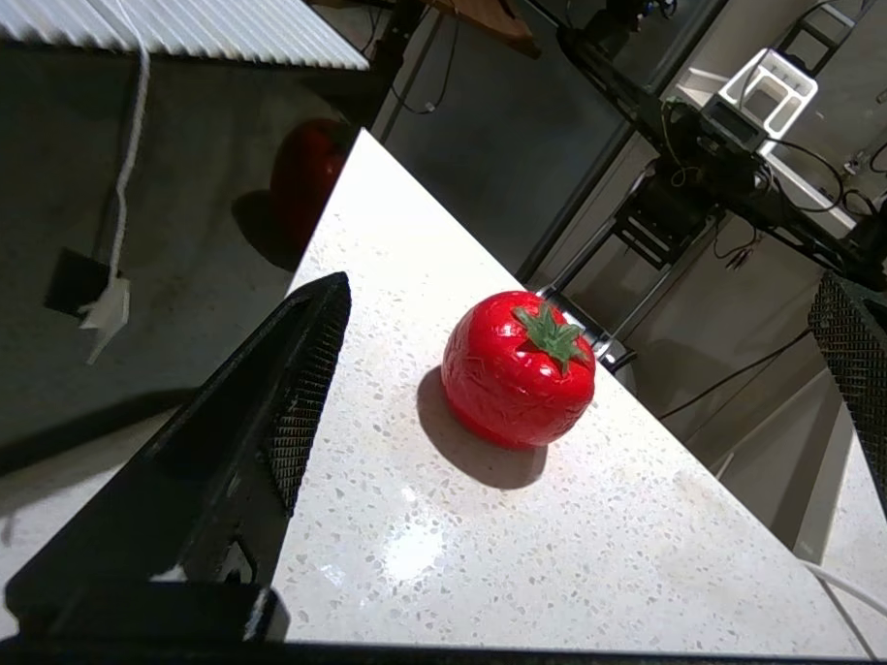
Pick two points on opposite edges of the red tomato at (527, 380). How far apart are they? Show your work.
True size ≈ 7.3 cm
Endpoints: (457, 323), (577, 421)
Apparent size = √((577 - 457)² + (421 - 323)²) = 155 px
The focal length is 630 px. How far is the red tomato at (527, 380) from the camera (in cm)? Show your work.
Distance from the camera = focal length × true size / apparent size = 630 × 7.3 / 155 = 29.7 cm
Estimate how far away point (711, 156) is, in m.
1.026
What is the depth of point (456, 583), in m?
0.255
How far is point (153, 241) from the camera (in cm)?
17.2
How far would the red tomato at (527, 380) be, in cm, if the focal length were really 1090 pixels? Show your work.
Distance from the camera = focal length × true size / apparent size = 1090 × 7.3 / 155 = 51.3 cm
